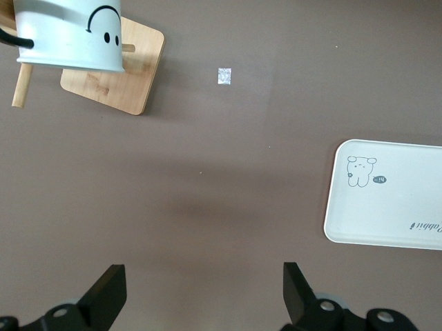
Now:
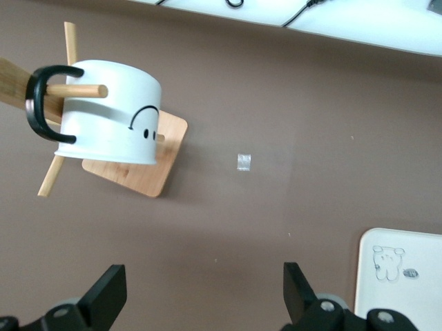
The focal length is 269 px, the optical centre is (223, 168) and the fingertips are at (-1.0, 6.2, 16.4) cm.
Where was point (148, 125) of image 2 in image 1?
[108, 29]
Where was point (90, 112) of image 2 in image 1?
[42, 12]
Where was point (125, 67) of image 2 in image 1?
out of view
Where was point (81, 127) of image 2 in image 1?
[36, 30]
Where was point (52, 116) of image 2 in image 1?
[7, 21]
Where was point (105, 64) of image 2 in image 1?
out of view
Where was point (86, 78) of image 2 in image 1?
out of view
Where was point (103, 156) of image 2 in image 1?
[64, 60]
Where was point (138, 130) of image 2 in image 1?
[97, 33]
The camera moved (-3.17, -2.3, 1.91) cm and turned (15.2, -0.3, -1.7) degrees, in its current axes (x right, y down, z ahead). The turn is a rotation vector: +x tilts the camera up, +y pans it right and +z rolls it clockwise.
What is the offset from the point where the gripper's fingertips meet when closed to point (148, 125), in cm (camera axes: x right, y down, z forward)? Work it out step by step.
Same point in image 1: (108, 29)
Lens distortion: small
Corrected for the turn = (108, 29) rotated by (-15.2, 0.3, 1.7) degrees = (123, 107)
Disparity in x = 123 - 148 = -25 px
Pixels from centre = 123 - 223 = -100 px
Depth = (focal length * move right - pixels from centre * move ahead) / disparity = (269 * (-3.17) - (-100) * 1.91) / (-25) = (-852.73 - (-191)) / (-25) = -661.73 / (-25) = 26.5 cm
Right of the camera = (x - centre x) * depth / focal length = (148 - 223) * 26.5 / 269 = -7.4 cm
Down from the camera = (y - centre y) * depth / focal length = (125 - 168) * 26.5 / 269 = -4.2 cm
From the fingertips = (right, down, depth) - fingertips = (-7.4, -4.2, 26.5) - (-1.0, 6.2, 16.4) = (-6.4, -10.4, 10.1) cm
Would closing now pinch that exact spot? no
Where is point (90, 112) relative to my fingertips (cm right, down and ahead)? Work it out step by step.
Same point in image 1: (42, 12)
Lens distortion: small
Corrected for the turn = (42, 12) rotated by (-15.2, 0.3, 1.7) degrees = (66, 92)
Disparity in x = 66 - 90 = -24 px
Pixels from centre = 66 - 223 = -157 px
Depth = (focal length * move right - pixels from centre * move ahead) / disparity = (269 * (-3.17) - (-157) * 1.91) / (-24) = (-852.73 - (-299.87)) / (-24) = -552.86 / (-24) = 23.0 cm
Right of the camera = (x - centre x) * depth / focal length = (90 - 223) * 23.0 / 269 = -11.4 cm
Down from the camera = (y - centre y) * depth / focal length = (112 - 168) * 23.0 / 269 = -4.8 cm
From the fingertips = (right, down, depth) - fingertips = (-11.4, -4.8, 23.0) - (-1.0, 6.2, 16.4) = (-10.4, -11.0, 6.6) cm
Would closing now pinch that exact spot? no
